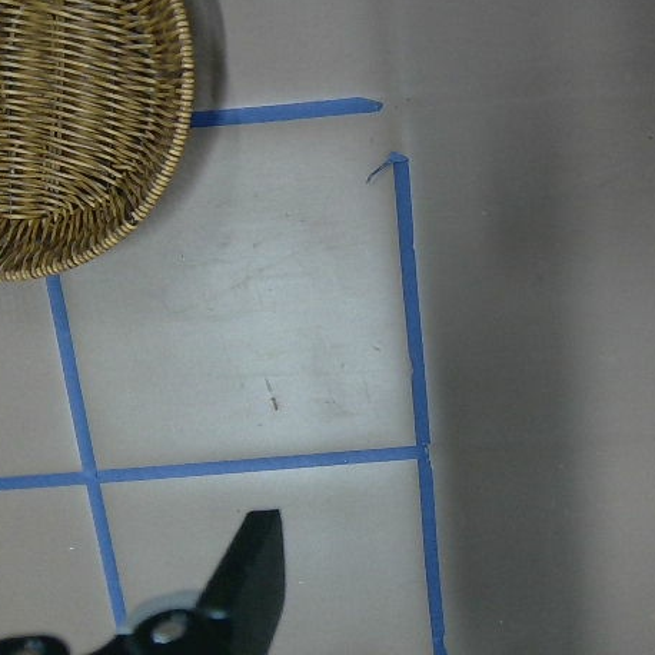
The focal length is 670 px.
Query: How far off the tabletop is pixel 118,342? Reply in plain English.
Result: It's 0.0 cm up.
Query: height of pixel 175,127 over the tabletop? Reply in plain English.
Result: It's 3.7 cm up.
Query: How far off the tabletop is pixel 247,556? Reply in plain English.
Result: Its height is 33.8 cm.
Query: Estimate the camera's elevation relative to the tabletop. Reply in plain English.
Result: It's 44.2 cm up.
